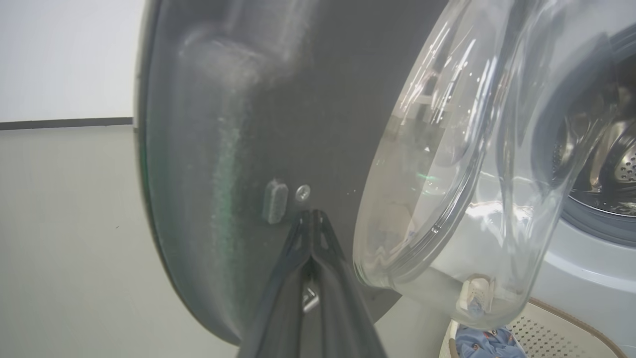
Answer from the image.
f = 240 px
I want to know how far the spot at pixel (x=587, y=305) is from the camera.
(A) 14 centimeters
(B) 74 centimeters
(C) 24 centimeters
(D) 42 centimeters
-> D
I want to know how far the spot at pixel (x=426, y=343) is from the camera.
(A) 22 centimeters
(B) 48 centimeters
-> B
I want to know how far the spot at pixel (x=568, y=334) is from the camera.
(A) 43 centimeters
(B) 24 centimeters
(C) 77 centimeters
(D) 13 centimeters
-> A
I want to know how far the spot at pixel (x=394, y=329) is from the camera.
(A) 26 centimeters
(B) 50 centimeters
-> B
